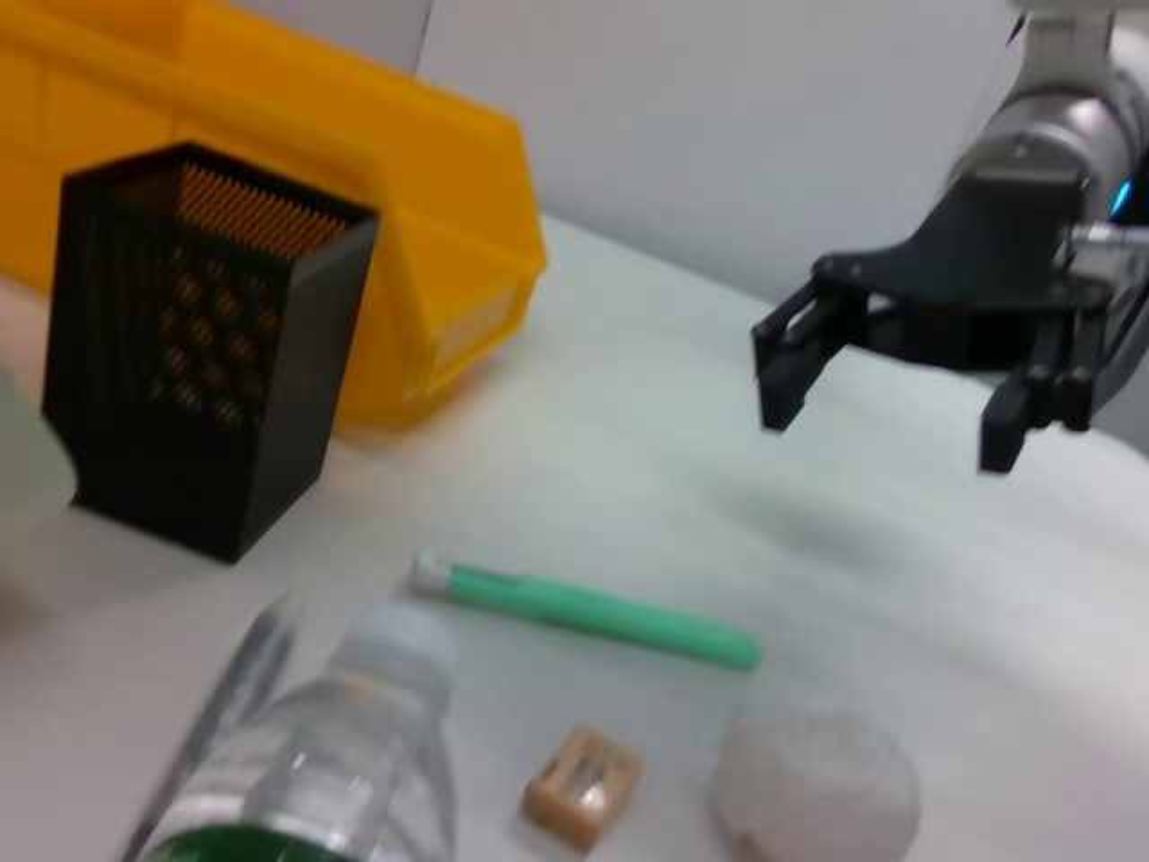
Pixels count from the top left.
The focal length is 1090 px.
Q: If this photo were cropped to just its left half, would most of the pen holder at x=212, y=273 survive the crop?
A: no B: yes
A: B
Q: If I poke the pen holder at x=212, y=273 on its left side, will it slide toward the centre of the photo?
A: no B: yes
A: B
